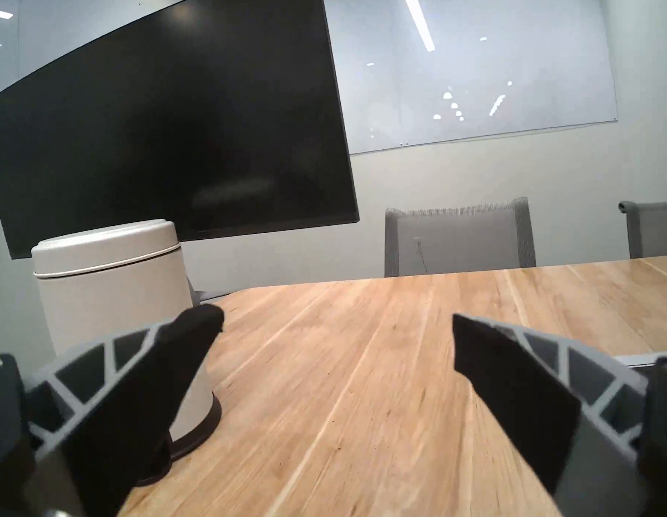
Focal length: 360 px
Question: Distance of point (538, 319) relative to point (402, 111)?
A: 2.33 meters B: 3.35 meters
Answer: A

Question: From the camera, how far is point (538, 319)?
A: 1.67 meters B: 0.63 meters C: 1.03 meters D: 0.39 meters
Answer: B

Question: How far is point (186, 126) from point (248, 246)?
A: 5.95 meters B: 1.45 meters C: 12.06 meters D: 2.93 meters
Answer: D

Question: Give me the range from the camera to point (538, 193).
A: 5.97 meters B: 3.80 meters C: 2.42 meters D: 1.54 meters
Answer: C

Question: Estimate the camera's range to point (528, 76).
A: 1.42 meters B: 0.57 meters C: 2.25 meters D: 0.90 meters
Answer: C

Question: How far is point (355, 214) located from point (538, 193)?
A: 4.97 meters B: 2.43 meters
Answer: B

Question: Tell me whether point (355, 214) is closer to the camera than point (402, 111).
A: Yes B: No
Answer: A

